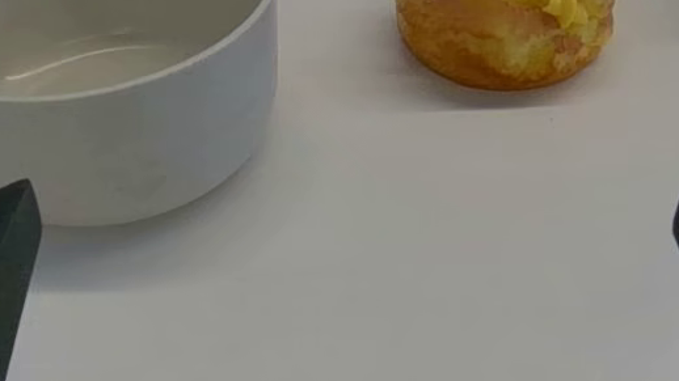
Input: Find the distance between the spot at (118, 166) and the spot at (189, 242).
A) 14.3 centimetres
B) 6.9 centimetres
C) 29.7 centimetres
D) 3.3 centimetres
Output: D
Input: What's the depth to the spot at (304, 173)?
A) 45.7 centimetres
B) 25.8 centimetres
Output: B
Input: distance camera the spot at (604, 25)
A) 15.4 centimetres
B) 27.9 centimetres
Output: B
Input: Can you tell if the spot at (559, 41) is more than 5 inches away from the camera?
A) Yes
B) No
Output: A
